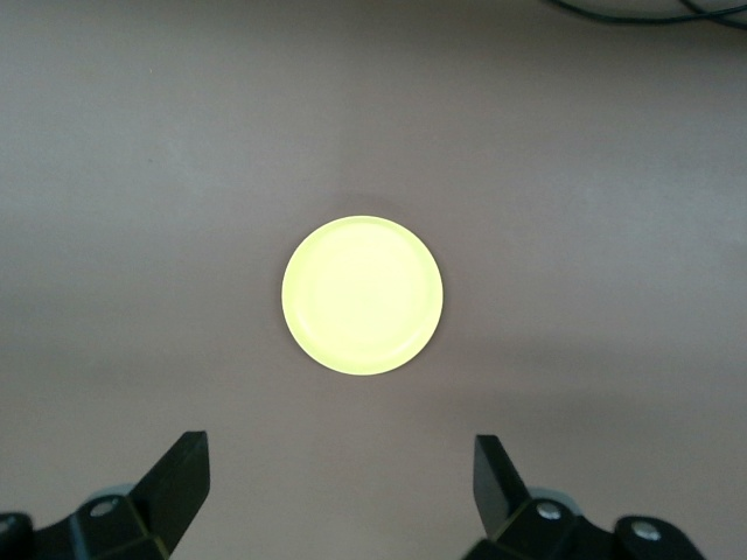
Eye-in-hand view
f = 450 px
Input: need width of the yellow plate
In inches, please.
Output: 7.3
